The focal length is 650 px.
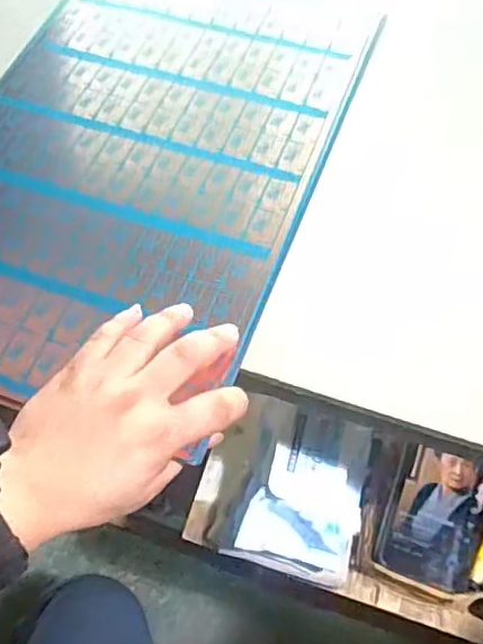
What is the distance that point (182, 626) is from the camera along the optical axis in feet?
3.57

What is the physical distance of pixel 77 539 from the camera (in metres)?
1.12

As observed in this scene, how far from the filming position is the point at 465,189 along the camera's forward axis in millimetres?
626

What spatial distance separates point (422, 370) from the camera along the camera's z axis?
0.51 m

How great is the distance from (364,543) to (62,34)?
0.57m

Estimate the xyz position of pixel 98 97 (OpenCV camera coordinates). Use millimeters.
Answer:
(-131, -203, 578)

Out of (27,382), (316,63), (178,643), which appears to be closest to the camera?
(27,382)

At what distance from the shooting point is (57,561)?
1.12m

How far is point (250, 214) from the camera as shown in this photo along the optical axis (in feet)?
1.68

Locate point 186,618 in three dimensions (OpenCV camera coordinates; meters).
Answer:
(-0.098, 0.502, 1.090)

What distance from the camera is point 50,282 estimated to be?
18.34 inches

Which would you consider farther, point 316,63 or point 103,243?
point 316,63

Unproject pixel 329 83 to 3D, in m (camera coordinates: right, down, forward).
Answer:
(0.076, -0.217, 0.609)

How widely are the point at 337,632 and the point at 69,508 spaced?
2.678 feet

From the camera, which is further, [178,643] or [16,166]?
[178,643]

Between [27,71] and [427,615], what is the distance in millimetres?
615

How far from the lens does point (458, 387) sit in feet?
1.63

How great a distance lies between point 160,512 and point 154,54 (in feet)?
1.84

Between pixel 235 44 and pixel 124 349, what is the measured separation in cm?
37.3

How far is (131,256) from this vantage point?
48.4cm

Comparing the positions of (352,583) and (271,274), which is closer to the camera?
(271,274)

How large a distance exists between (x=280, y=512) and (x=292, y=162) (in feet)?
0.96

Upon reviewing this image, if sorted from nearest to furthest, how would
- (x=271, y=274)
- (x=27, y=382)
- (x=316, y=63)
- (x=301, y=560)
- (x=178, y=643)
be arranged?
(x=27, y=382), (x=271, y=274), (x=301, y=560), (x=316, y=63), (x=178, y=643)
